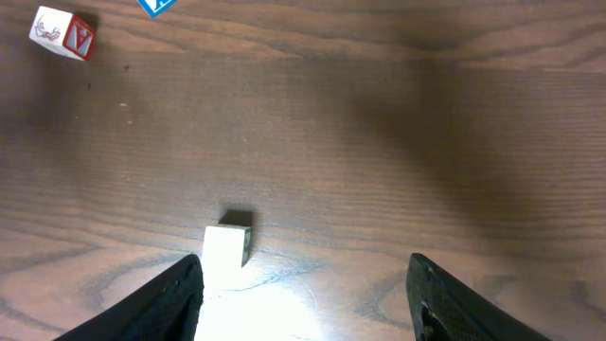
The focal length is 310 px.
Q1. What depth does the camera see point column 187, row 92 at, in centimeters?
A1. Around 27.9 centimeters.

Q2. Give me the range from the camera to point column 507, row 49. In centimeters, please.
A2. Its depth is about 27.4 centimeters.

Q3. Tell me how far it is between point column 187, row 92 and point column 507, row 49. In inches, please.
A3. Approximately 11.5 inches.

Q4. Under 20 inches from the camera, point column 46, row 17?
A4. Yes

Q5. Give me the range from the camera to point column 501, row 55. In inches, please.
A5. 10.8 inches from the camera.

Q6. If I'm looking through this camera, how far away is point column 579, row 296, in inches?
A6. That's 9.9 inches.

